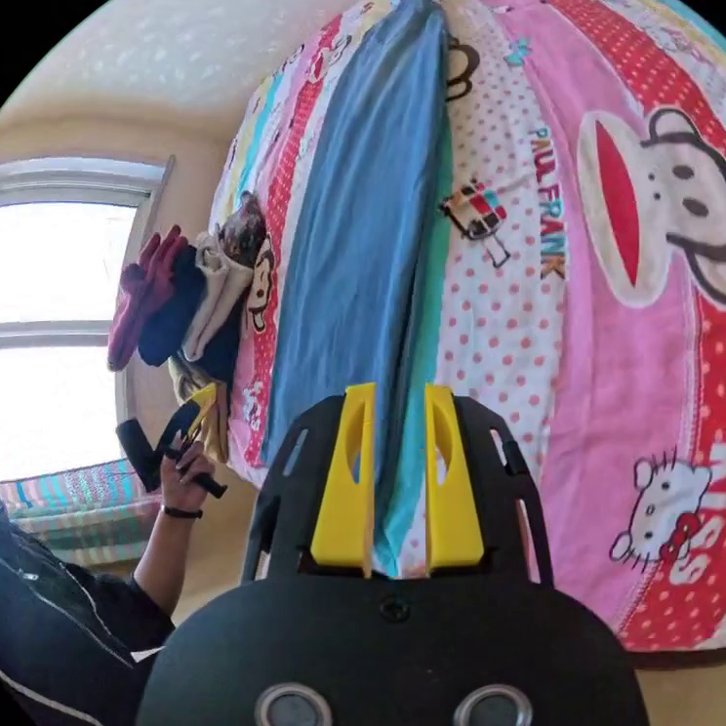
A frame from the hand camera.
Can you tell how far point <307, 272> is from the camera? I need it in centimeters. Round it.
34

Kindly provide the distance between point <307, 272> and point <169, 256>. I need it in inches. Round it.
14

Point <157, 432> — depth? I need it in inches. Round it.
40

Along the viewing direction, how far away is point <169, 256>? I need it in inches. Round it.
18

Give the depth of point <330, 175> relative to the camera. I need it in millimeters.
323

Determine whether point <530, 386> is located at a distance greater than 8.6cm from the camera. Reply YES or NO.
YES.

